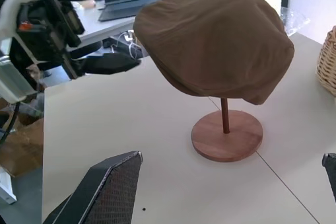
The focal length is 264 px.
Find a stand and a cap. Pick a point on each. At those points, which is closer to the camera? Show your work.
Stand: pixel (226, 136), depth ≈ 49.0 cm
Cap: pixel (214, 41), depth ≈ 32.2 cm
Comparison: 32.2 < 49.0
Closer to the camera: cap
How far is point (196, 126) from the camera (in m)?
0.52
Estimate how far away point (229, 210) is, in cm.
38.7
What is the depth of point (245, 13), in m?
0.33
